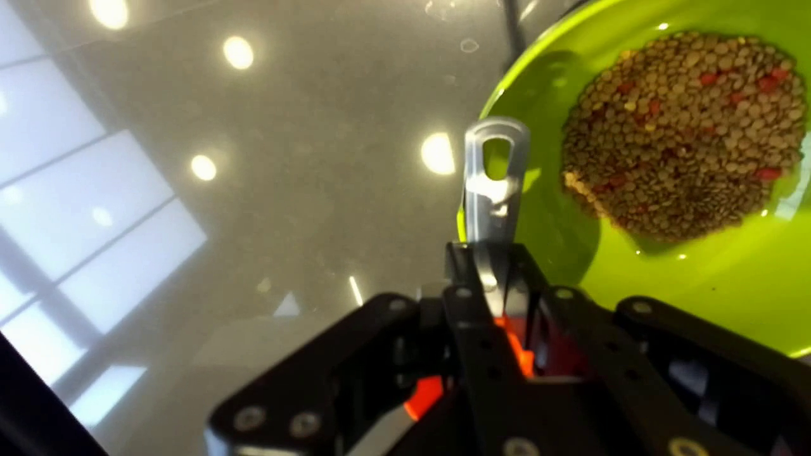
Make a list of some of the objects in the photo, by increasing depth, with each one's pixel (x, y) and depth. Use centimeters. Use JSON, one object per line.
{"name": "red object", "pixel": [767, 85], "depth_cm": 22.4}
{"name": "red object", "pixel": [763, 174], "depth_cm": 24.8}
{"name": "brown lentils", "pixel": [688, 135], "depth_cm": 25.6}
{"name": "green bowl", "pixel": [752, 280], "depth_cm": 25.9}

